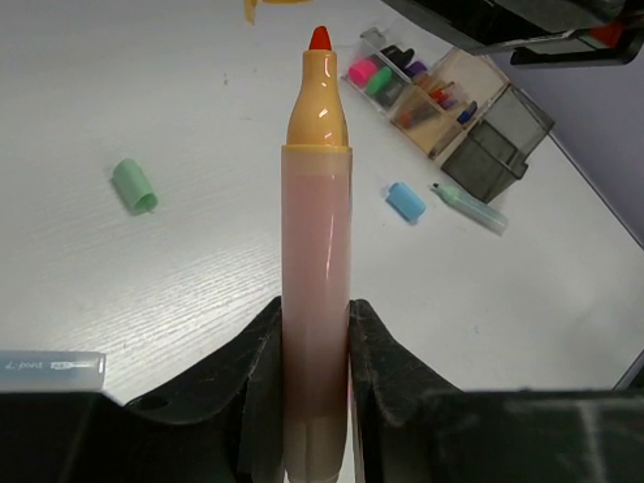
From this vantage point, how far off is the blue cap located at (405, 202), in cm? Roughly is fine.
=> It's about 55 centimeters away.
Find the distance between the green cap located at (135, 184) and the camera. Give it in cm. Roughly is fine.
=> The depth is 42 centimeters.
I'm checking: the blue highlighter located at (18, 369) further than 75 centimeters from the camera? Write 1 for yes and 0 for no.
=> 0
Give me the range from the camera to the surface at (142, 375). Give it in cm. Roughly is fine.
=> 37 centimeters.
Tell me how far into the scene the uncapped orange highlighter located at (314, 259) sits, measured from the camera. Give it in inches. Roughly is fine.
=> Maybe 4 inches.
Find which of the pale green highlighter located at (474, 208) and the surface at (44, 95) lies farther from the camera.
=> The pale green highlighter located at (474, 208) is deeper.
